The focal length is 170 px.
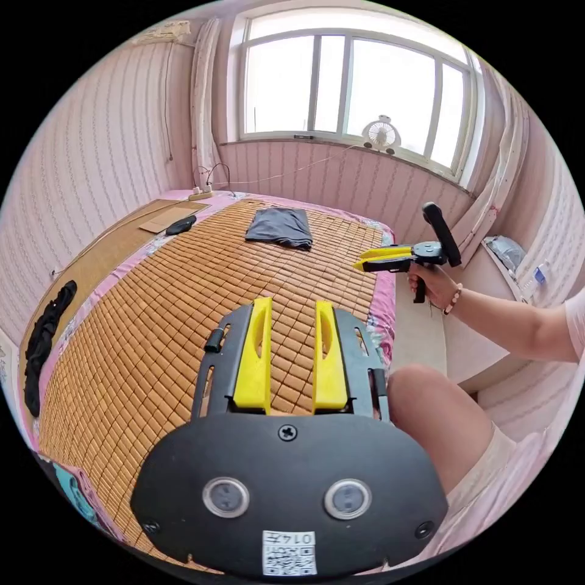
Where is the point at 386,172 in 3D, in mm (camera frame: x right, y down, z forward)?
(658, -899, 930)

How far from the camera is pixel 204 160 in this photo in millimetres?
1166

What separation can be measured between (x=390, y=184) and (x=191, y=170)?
188.5 centimetres

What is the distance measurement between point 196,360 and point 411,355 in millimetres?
1121

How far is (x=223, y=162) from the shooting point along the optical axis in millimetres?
1320

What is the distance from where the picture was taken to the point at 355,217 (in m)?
0.777

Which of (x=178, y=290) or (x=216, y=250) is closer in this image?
(x=178, y=290)

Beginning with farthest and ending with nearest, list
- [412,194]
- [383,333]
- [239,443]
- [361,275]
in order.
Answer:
[412,194] > [361,275] > [383,333] > [239,443]

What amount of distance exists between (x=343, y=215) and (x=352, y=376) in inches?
34.46

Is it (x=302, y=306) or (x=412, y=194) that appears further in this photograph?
(x=412, y=194)

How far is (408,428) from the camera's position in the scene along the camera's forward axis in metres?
0.202

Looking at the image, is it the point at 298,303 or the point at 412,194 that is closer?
the point at 298,303

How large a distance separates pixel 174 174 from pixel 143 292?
159.7 centimetres

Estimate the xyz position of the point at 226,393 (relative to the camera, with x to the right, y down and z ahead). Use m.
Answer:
(-0.028, 0.039, 0.061)

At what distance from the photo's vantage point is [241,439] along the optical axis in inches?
1.65

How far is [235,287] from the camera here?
439 mm

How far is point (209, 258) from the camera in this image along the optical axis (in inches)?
20.41

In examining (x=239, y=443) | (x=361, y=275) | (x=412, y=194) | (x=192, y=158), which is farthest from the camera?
(x=192, y=158)

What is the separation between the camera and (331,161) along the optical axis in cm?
103.3

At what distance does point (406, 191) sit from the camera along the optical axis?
3.150 ft

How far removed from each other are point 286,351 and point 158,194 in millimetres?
1867

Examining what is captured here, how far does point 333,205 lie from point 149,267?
53.31 inches

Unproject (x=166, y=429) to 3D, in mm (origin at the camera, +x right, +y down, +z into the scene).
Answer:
(-234, 239, 203)
